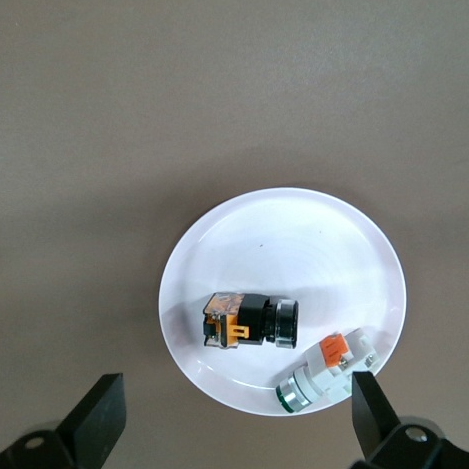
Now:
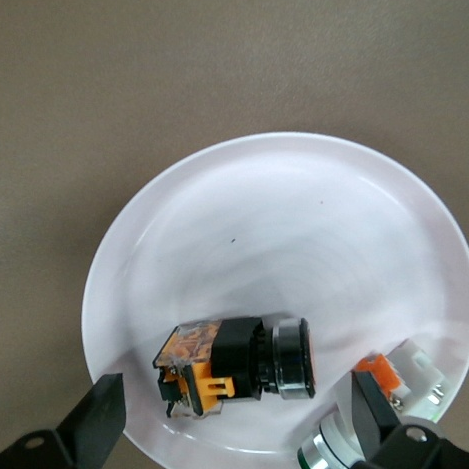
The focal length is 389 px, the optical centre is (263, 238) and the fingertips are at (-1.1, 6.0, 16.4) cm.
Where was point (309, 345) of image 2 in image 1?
[297, 317]
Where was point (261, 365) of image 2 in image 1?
[267, 323]
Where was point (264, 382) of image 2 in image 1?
[267, 333]
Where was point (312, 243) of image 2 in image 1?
[309, 255]
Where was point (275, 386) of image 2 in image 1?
[273, 337]
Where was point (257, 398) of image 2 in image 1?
[260, 343]
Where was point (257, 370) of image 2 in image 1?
[264, 326]
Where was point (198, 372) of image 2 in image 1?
[229, 320]
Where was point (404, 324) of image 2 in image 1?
[358, 317]
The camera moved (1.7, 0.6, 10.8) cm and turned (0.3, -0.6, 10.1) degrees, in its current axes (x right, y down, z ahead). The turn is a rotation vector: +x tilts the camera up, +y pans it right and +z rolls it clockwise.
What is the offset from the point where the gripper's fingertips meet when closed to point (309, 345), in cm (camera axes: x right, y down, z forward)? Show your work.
In image 1: (297, 317)
Lens distortion: small
With the camera's turn undone = (297, 317) rotated by (-0.3, 0.6, -10.1) degrees = (315, 312)
Parallax in y = 312 - 345 = -33 px
Pixels from centre = 312 - 238 = 74 px
Depth = (focal length * move down - pixels from centre * move ahead) / parallax = (389 * 0.6 - 74 * 10.8) / (-33) = (233.4 - 799.2) / (-33) = -565.8 / (-33) = 17.1 cm
Right of the camera = (x - centre x) * depth / focal length = (309 - 263) * 17.1 / 389 = 2.0 cm
Down from the camera = (y - centre y) * depth / focal length = (345 - 238) * 17.1 / 389 = 4.7 cm
From the fingertips = (right, down, depth) - fingertips = (2.0, 4.7, 17.1) - (-1.1, 6.0, 16.4) = (3.1, -1.3, 0.7) cm
Between the fingers? maybe
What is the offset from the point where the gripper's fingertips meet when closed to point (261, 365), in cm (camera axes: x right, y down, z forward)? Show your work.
In image 1: (267, 323)
Lens distortion: small
With the camera's turn undone = (267, 323) rotated by (-0.3, 0.6, -10.1) degrees = (286, 323)
Parallax in y = 323 - 365 = -42 px
Pixels from centre = 323 - 238 = 85 px
Depth = (focal length * move down - pixels from centre * move ahead) / parallax = (389 * 0.6 - 85 * 10.8) / (-42) = (233.4 - 918) / (-42) = -684.6 / (-42) = 16.3 cm
Right of the camera = (x - centre x) * depth / focal length = (261 - 263) * 16.3 / 389 = -0.1 cm
Down from the camera = (y - centre y) * depth / focal length = (365 - 238) * 16.3 / 389 = 5.3 cm
From the fingertips = (right, down, depth) - fingertips = (-0.1, 5.3, 16.3) - (-1.1, 6.0, 16.4) = (1.0, -0.7, -0.1) cm
Between the fingers? yes
